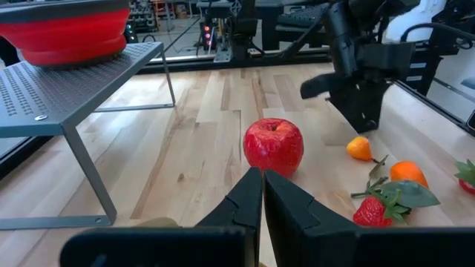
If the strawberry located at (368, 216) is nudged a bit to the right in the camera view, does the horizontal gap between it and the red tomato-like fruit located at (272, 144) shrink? no
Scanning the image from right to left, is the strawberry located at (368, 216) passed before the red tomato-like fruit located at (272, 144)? yes
